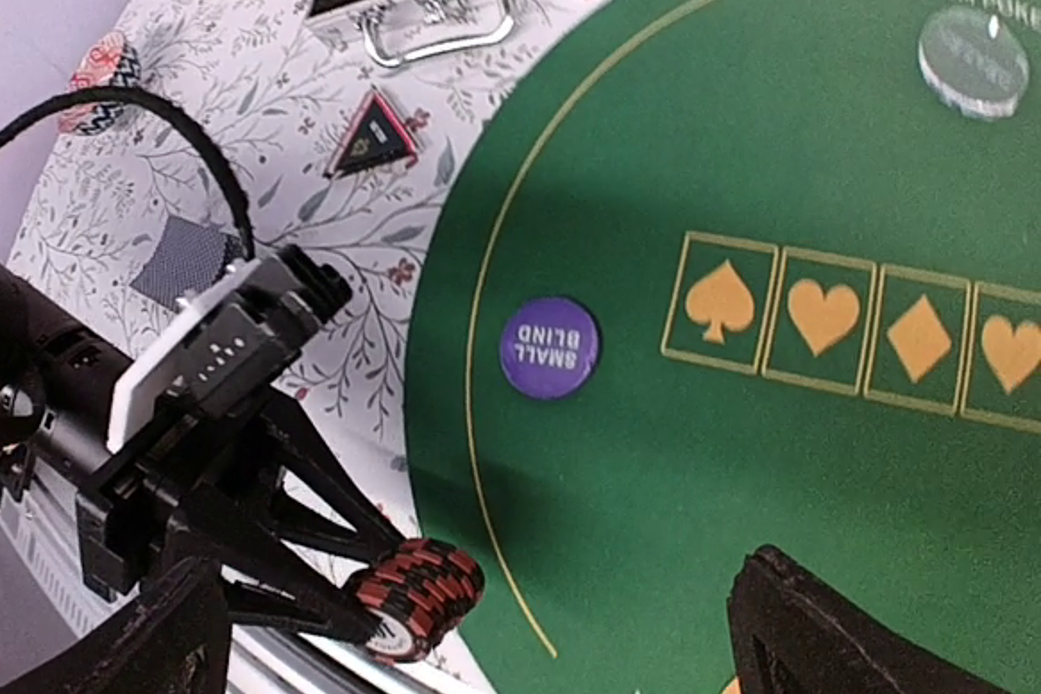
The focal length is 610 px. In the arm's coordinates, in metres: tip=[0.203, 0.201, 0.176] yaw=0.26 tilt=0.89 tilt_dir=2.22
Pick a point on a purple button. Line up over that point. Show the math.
Purple button: at (550, 344)
Where the gripper would land: (646, 532)
Offset right in the image ≈ -0.037 m
Offset up in the image ≈ 0.085 m
Image right, in the arm's axes = (cos(yaw), sin(yaw)) = (cos(0.26), sin(0.26)) = (0.966, 0.257)
Image up, in the arm's axes = (-sin(yaw), cos(yaw)) = (-0.257, 0.966)
Move = offset right * image right + offset up * image up = -0.037 * (0.966, 0.257) + 0.085 * (-0.257, 0.966) = (-0.058, 0.073) m
Goal = tip + move = (0.203, 0.201) + (-0.058, 0.073) = (0.145, 0.274) m
Distance to move = sqrt((-0.058)^2 + 0.073^2) = 0.093 m
Lined up before the move (within 0.02 m)? 0.093 >= 0.02, so no
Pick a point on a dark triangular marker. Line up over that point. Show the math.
Dark triangular marker: at (374, 142)
Where the gripper would land: (646, 532)
Offset right in the image ≈ -0.137 m
Offset up in the image ≈ 0.224 m
Image right, in the arm's axes = (cos(yaw), sin(yaw)) = (cos(0.26), sin(0.26)) = (0.966, 0.257)
Image up, in the arm's axes = (-sin(yaw), cos(yaw)) = (-0.257, 0.966)
Move = offset right * image right + offset up * image up = -0.137 * (0.966, 0.257) + 0.224 * (-0.257, 0.966) = (-0.190, 0.181) m
Goal = tip + move = (0.203, 0.201) + (-0.190, 0.181) = (0.013, 0.382) m
Distance to move = sqrt((-0.190)^2 + 0.181^2) = 0.262 m
Lined up before the move (within 0.02 m)? 0.262 >= 0.02, so no
